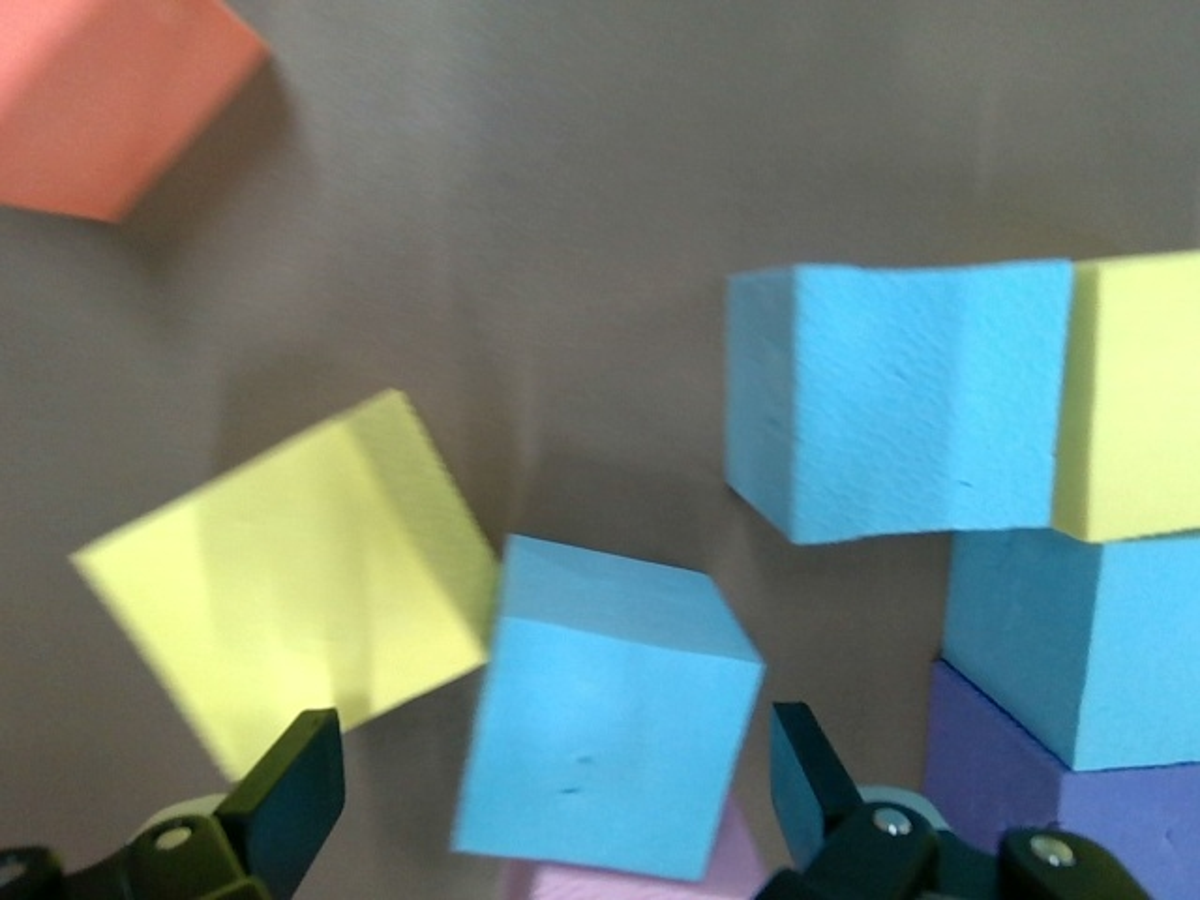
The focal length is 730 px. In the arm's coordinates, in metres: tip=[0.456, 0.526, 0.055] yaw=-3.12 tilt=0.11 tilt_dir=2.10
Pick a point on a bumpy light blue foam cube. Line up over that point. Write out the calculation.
Bumpy light blue foam cube: at (1077, 632)
Where the gripper would land: (556, 717)
Gap right in the picture ≈ 0.126 m
Gap up in the picture ≈ 0.011 m
Picture right, in the arm's axes = (cos(yaw), sin(yaw)) = (cos(-3.12), sin(-3.12)) = (-1.000, -0.022)
Picture up, in the arm's axes = (-sin(yaw), cos(yaw)) = (0.022, -1.000)
Move = gap right * picture right + gap up * picture up = 0.126 * (-1.000, -0.022) + 0.011 * (0.022, -1.000) = (-0.126, -0.014) m
Goal = tip + move = (0.456, 0.526) + (-0.126, -0.014) = (0.330, 0.512) m
Distance to move = sqrt((-0.126)^2 + (-0.014)^2) = 0.127 m
Already lined up (within 0.02 m)? 0.127 >= 0.02, so no
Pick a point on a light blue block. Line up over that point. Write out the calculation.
Light blue block: at (623, 674)
Where the gripper would land: (556, 717)
Gap right in the picture ≈ 0.015 m
Gap up in the picture ≈ 0.011 m
Picture right, in the arm's axes = (cos(yaw), sin(yaw)) = (cos(-3.12), sin(-3.12)) = (-1.000, -0.022)
Picture up, in the arm's axes = (-sin(yaw), cos(yaw)) = (0.022, -1.000)
Move = gap right * picture right + gap up * picture up = 0.015 * (-1.000, -0.022) + 0.011 * (0.022, -1.000) = (-0.015, -0.011) m
Goal = tip + move = (0.456, 0.526) + (-0.015, -0.011) = (0.441, 0.515) m
Distance to move = sqrt((-0.015)^2 + (-0.011)^2) = 0.019 m
Already lined up (within 0.02 m)? 0.019 < 0.02, so yes
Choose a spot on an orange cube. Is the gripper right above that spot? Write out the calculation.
Orange cube: at (109, 83)
Where the gripper would land: (556, 717)
Gap right in the picture ≈ -0.087 m
Gap up in the picture ≈ 0.136 m
Picture right, in the arm's axes = (cos(yaw), sin(yaw)) = (cos(-3.12), sin(-3.12)) = (-1.000, -0.022)
Picture up, in the arm's axes = (-sin(yaw), cos(yaw)) = (0.022, -1.000)
Move = gap right * picture right + gap up * picture up = -0.087 * (-1.000, -0.022) + 0.136 * (0.022, -1.000) = (0.090, -0.134) m
Goal = tip + move = (0.456, 0.526) + (0.090, -0.134) = (0.546, 0.392) m
Distance to move = sqrt(0.090^2 + (-0.134)^2) = 0.161 m
Lined up (within 0.02 m)? 0.161 >= 0.02, so no
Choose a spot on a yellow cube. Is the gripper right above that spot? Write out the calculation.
Yellow cube: at (1127, 479)
Where the gripper would land: (556, 717)
Gap right in the picture ≈ 0.126 m
Gap up in the picture ≈ 0.052 m
Picture right, in the arm's axes = (cos(yaw), sin(yaw)) = (cos(-3.12), sin(-3.12)) = (-1.000, -0.022)
Picture up, in the arm's axes = (-sin(yaw), cos(yaw)) = (0.022, -1.000)
Move = gap right * picture right + gap up * picture up = 0.126 * (-1.000, -0.022) + 0.052 * (0.022, -1.000) = (-0.125, -0.055) m
Goal = tip + move = (0.456, 0.526) + (-0.125, -0.055) = (0.331, 0.471) m
Distance to move = sqrt((-0.125)^2 + (-0.055)^2) = 0.137 m
Lined up (within 0.02 m)? 0.137 >= 0.02, so no
